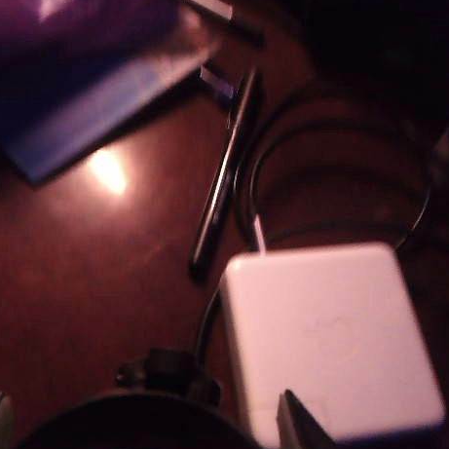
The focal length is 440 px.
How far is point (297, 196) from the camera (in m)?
0.254
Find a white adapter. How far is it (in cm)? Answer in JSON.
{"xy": [322, 328], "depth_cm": 18.7}
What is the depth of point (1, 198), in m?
0.235
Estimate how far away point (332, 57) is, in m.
0.306
